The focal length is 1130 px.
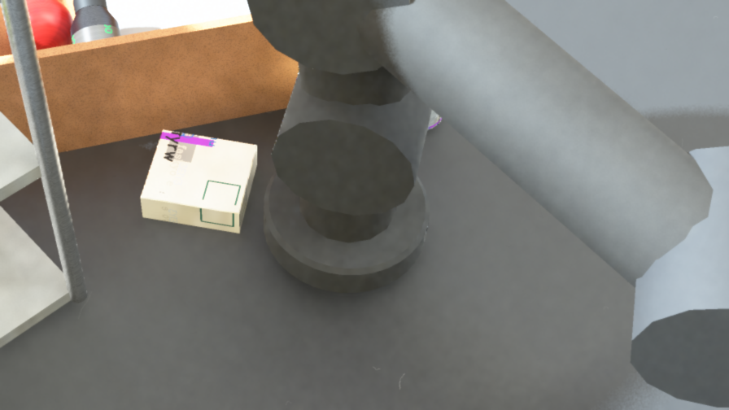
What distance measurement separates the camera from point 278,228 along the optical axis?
92.8 centimetres

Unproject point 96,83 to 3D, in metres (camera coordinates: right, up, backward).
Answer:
(-0.224, 0.102, -0.946)

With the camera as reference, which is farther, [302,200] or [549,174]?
[302,200]

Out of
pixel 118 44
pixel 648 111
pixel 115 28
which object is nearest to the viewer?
pixel 118 44

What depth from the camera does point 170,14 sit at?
43.45 inches

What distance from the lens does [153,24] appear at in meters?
1.093

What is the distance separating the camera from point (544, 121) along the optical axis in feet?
2.171

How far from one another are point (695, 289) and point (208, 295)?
1.436ft

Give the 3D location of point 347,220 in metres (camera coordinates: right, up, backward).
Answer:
(-0.014, -0.013, -0.902)

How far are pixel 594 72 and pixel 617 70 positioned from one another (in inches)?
0.98

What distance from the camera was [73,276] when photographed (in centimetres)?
88.0

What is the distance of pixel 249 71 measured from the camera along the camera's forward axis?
99.6cm

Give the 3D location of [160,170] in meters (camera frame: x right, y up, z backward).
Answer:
(-0.173, 0.029, -0.960)

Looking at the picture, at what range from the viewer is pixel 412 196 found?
959mm

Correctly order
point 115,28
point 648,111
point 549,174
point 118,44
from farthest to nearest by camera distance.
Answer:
point 648,111
point 115,28
point 118,44
point 549,174

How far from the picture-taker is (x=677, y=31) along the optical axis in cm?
116.0

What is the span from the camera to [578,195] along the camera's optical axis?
2.170 feet

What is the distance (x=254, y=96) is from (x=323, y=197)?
206 millimetres

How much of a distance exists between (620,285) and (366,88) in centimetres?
32.2

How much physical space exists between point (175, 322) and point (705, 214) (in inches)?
17.51

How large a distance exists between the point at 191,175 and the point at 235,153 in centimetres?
4.4

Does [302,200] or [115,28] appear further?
[115,28]
